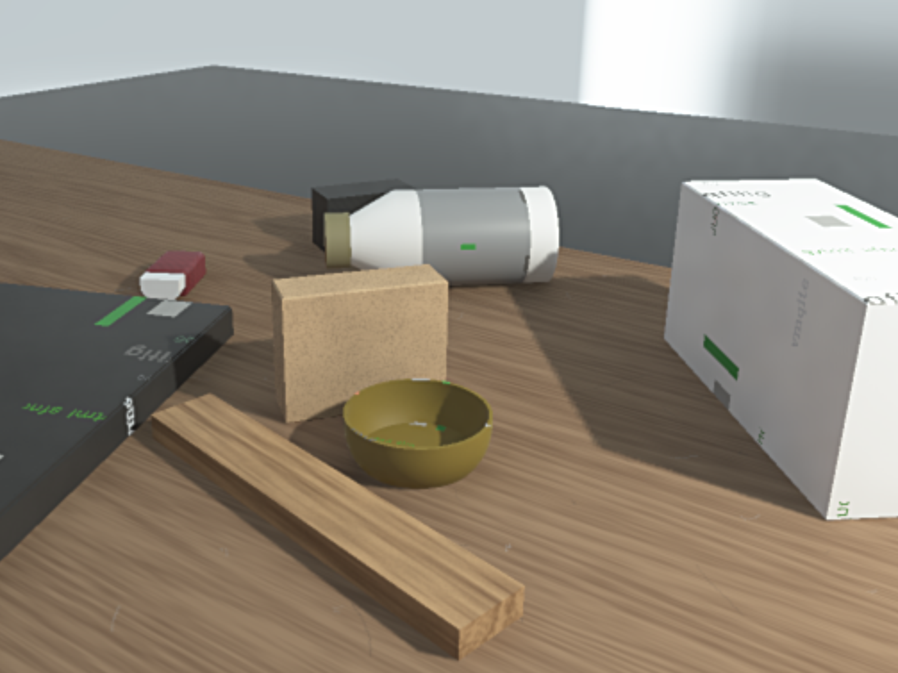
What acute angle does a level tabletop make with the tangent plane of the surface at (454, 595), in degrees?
About 0 deg
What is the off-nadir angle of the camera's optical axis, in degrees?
About 67 deg
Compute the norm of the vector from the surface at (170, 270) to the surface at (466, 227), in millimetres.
About 159 mm
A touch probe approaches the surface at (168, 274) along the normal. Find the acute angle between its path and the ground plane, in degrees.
About 81 deg
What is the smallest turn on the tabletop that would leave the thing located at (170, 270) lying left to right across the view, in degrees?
About 86 deg
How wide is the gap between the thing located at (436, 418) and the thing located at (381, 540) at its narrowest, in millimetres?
About 12 mm
